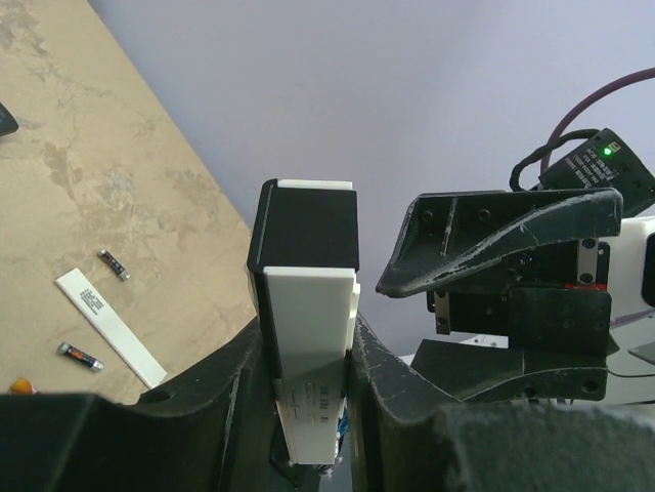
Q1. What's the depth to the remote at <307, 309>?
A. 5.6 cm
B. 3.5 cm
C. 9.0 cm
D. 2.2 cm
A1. C.

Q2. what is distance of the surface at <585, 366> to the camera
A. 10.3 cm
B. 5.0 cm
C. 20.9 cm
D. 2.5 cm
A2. C.

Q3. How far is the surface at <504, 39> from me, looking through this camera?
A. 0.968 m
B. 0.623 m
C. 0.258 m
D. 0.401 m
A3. B.

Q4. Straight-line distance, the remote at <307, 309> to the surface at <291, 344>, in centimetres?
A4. 1.7 cm.

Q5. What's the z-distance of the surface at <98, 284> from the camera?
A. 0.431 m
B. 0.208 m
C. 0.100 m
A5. A.

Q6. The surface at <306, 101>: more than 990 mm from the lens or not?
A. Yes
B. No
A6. B.

